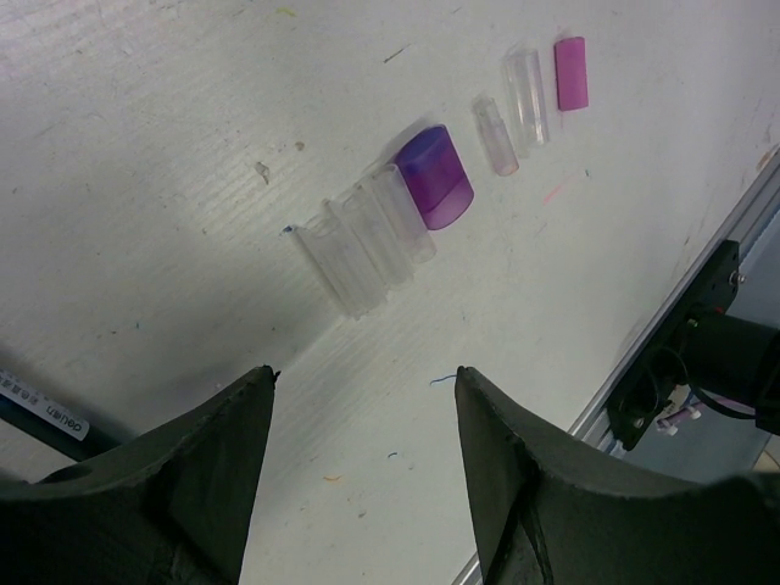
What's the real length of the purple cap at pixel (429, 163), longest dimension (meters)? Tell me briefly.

It measures roughly 0.035 meters.

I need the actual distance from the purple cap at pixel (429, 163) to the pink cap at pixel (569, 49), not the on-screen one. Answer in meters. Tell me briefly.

Roughly 0.102 meters in a straight line.

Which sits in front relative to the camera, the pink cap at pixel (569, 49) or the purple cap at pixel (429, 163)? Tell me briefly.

That's the purple cap.

